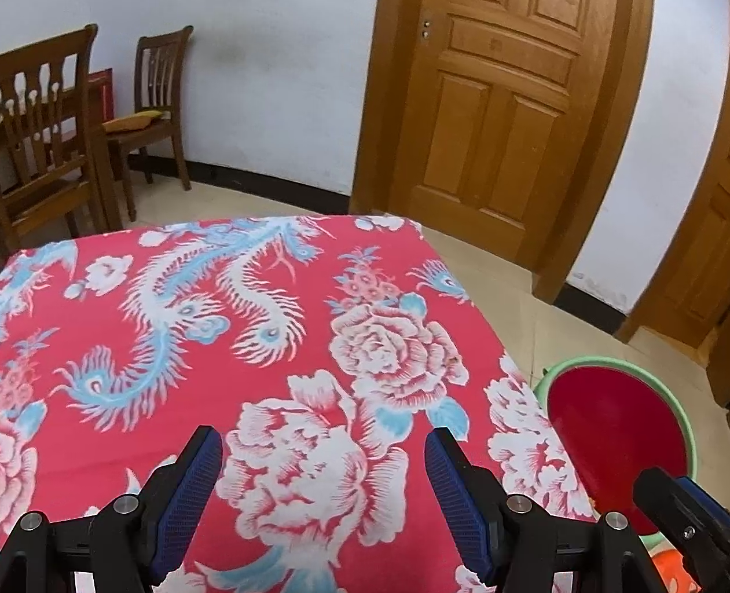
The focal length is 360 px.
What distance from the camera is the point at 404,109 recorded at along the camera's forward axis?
1.425 m

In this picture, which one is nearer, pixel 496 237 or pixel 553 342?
pixel 553 342

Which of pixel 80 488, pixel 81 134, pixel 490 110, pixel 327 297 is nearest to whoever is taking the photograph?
pixel 80 488

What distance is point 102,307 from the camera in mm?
274

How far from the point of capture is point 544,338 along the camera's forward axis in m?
1.226

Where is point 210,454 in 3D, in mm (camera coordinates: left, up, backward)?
(48, -49, -96)

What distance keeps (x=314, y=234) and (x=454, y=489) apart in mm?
370

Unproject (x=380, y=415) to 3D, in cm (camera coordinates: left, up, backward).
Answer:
(-1.2, -8.3, -24.3)

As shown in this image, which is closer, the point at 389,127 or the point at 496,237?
the point at 389,127

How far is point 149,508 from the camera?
0.061 meters

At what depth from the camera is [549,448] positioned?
0.240 metres

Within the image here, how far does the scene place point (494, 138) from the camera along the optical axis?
1352mm

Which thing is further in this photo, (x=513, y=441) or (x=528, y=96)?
(x=528, y=96)

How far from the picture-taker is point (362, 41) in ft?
3.728

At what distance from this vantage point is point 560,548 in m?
0.060

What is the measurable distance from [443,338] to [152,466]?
0.256 meters

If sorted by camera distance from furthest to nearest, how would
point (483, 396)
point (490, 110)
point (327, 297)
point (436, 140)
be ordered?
point (436, 140) → point (490, 110) → point (327, 297) → point (483, 396)

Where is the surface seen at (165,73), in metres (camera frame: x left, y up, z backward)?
(0.942, 1.165, -1.339)

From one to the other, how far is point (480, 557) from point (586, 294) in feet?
5.104

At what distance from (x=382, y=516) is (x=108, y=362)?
0.238 metres

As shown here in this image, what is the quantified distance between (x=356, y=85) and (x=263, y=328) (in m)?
1.307

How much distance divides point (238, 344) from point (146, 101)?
194.0 centimetres

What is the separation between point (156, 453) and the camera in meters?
0.185
